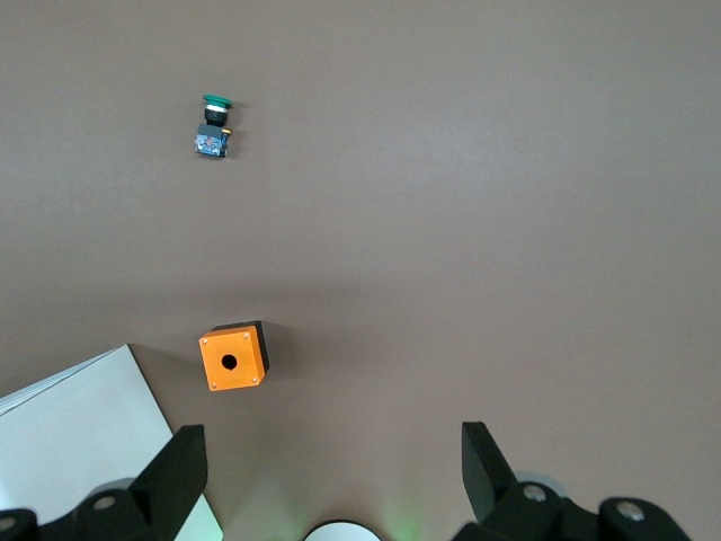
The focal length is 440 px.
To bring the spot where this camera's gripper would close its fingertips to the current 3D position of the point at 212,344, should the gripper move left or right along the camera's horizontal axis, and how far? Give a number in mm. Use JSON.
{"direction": "left", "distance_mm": 197}

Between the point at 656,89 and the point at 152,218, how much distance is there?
28.83 inches

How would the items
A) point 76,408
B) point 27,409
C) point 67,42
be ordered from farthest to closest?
point 67,42
point 76,408
point 27,409

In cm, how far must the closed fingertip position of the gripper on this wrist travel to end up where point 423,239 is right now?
49.0

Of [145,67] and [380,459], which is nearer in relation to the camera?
[145,67]

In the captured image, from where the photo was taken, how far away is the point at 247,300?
0.66 metres

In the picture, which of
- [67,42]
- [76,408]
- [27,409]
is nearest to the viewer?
[27,409]

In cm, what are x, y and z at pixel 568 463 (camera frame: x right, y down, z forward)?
(32.2, 30.1, 67.9)

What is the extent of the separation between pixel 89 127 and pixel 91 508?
0.67 m

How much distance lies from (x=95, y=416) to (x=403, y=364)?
1.374 feet

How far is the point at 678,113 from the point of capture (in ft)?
1.95

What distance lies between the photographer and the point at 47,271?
657 millimetres

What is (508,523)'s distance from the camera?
9.4cm

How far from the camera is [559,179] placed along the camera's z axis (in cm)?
61.2

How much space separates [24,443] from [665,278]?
82.4 centimetres

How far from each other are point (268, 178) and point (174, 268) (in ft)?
0.65

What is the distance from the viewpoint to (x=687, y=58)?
0.58 meters

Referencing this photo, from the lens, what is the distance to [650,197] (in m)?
0.61

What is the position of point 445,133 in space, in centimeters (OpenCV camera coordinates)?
(11.5, -19.4, 60.8)

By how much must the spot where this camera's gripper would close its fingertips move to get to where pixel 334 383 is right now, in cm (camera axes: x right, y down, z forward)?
(-3.4, 11.2, 50.8)

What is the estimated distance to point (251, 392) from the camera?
2.224ft

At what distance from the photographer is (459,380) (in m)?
0.66

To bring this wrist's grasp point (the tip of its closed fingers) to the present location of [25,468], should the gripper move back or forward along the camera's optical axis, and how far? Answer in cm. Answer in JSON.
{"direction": "forward", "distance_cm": 26.8}

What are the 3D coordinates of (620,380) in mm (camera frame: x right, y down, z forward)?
(389, 164, 655)

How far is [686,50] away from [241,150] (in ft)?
2.04

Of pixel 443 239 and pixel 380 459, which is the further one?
pixel 380 459
